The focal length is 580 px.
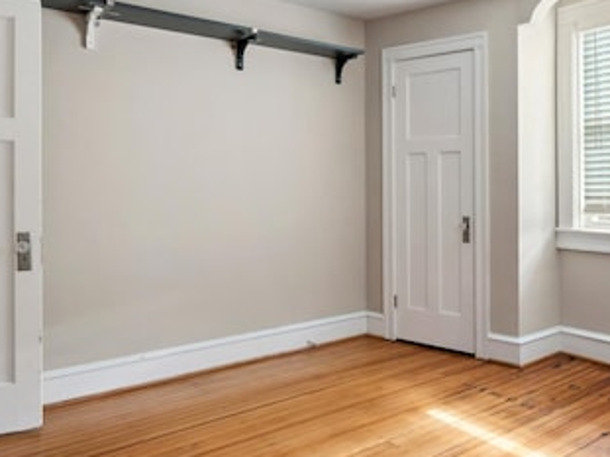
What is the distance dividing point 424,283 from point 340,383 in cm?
108

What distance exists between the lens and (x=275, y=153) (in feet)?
14.0

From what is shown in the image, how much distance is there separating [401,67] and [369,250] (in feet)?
4.87

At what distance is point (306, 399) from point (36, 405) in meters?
1.35

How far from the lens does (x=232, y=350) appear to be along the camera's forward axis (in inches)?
163

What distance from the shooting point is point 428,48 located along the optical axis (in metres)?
4.14

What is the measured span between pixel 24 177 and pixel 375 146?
2.43 metres

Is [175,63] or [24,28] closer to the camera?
[24,28]

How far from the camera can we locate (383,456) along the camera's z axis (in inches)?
105

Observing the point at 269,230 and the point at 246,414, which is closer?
the point at 246,414

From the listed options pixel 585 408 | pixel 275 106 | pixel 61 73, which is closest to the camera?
pixel 585 408

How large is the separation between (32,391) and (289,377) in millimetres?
1373

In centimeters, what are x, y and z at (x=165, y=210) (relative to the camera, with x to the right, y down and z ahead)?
(-84, -12, 386)

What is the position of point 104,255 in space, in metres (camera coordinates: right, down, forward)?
(-1.13, 0.15, 3.68)

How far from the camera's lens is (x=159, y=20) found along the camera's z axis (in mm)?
3638

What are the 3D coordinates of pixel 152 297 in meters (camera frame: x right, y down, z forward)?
(-0.90, 0.41, 3.84)

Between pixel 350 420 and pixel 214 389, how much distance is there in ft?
3.19

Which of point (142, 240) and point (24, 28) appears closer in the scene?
point (24, 28)

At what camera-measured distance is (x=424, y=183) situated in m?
4.26

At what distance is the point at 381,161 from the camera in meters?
4.55

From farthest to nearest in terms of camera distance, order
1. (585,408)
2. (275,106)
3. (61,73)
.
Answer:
1. (275,106)
2. (61,73)
3. (585,408)

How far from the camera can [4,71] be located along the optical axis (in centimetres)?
314

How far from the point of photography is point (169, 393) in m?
3.69
